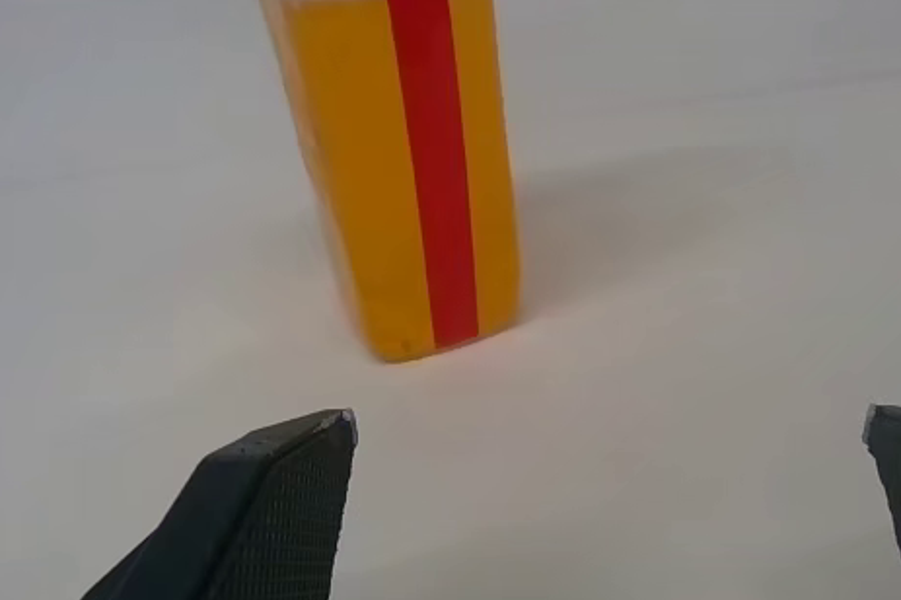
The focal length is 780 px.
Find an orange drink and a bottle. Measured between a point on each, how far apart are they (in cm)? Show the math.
Orange drink: at (392, 168), depth ≈ 17.1 cm
Bottle: at (403, 129), depth ≈ 16.7 cm
Gap across the image ≈ 0.8 cm
Depth gap = 17.1 - 16.7 = 0.4 cm
Total distance = √(gap across the image² + depth gap²) = √(0.8² + 0.4²) = 0.9 cm
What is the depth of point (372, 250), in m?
0.18
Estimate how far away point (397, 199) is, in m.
0.17
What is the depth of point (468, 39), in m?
0.16
